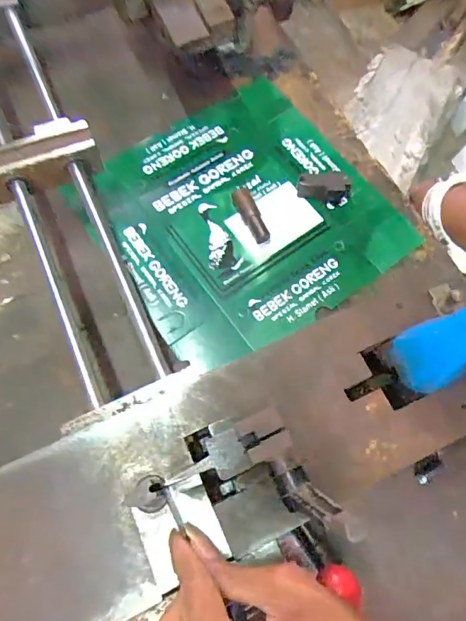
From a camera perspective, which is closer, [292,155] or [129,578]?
[129,578]

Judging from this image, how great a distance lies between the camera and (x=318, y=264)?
1.500 ft

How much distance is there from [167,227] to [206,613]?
1.195 feet

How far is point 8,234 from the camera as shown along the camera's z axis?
0.462m

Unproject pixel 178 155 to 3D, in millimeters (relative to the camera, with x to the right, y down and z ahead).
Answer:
(-63, -180, 510)

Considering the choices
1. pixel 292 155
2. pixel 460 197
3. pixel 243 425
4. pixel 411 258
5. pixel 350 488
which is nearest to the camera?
pixel 243 425

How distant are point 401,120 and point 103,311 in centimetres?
135.9

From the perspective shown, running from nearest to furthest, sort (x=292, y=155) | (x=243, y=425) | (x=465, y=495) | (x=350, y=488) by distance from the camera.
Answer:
(x=243, y=425), (x=350, y=488), (x=465, y=495), (x=292, y=155)

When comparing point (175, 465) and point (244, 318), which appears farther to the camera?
point (244, 318)

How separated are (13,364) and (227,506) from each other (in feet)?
0.887

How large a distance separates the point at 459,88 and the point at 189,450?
1.644m

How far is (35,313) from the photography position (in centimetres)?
43.6

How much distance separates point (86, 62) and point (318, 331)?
1.463ft

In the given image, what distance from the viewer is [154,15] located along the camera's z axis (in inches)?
18.42

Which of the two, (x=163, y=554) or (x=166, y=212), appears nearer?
(x=163, y=554)

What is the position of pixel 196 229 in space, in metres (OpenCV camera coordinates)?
(-0.039, -0.087, 0.470)

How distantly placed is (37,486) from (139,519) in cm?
7.0

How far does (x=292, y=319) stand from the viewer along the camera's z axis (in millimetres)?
433

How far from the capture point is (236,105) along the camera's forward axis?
0.527 meters

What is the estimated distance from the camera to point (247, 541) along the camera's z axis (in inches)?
10.05

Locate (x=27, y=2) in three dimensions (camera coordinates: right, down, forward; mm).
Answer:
(-217, -326, 471)

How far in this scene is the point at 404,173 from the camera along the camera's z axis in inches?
52.36

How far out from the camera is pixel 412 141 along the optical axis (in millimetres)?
1321
